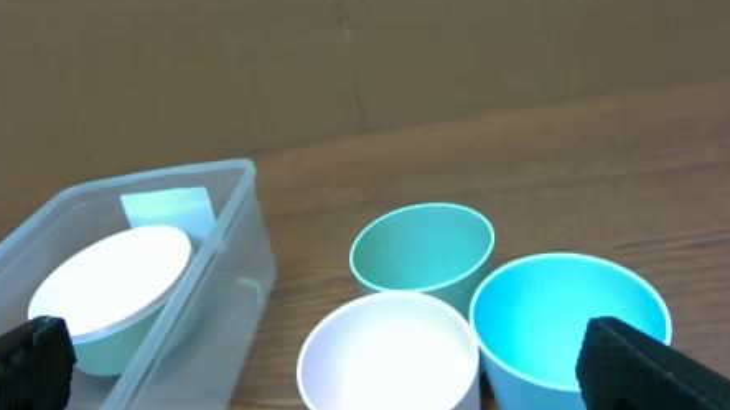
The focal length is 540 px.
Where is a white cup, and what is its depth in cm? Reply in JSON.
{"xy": [391, 354], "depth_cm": 23.6}
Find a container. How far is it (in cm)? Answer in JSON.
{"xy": [152, 409], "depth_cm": 24.8}
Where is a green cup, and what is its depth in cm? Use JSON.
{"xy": [424, 247], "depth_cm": 32.6}
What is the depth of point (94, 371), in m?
0.365
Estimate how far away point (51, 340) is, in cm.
9.0
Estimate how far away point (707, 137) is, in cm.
45.3
